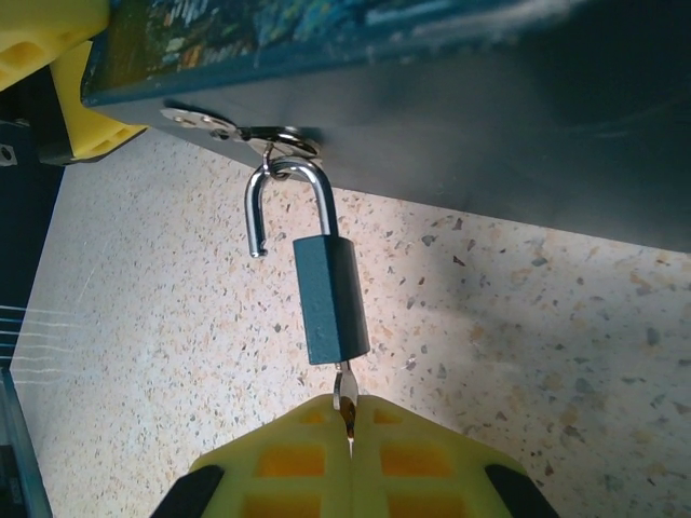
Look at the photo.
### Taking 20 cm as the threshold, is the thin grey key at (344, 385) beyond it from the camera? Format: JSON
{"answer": false}

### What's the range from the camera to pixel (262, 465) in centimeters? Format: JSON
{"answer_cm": 6.8}

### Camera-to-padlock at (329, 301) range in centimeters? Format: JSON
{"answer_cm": 8.1}

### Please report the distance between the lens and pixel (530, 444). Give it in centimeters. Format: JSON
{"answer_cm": 8.9}

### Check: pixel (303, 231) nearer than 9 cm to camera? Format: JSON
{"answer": false}

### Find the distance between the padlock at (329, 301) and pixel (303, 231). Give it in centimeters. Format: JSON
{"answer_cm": 8.4}

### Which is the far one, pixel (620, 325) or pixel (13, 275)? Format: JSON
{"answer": "pixel (13, 275)"}

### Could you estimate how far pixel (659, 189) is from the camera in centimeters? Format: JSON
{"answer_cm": 5.4}

